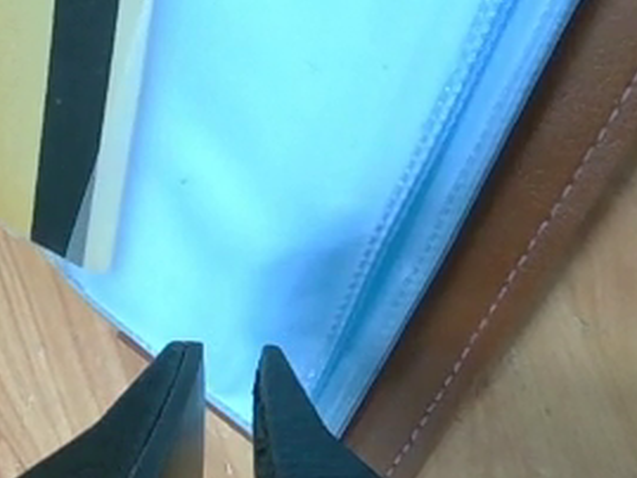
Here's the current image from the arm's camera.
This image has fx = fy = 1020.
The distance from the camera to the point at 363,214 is 14.5 cm.
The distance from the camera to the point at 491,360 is 15.0 cm.
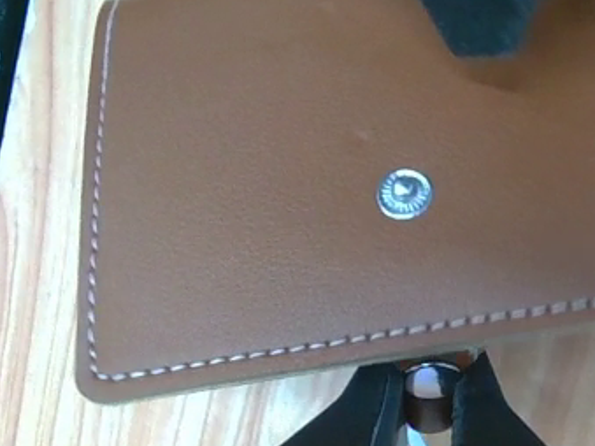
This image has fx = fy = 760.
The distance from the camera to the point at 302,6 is 13.6 cm.
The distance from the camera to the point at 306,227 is 11.8 cm.
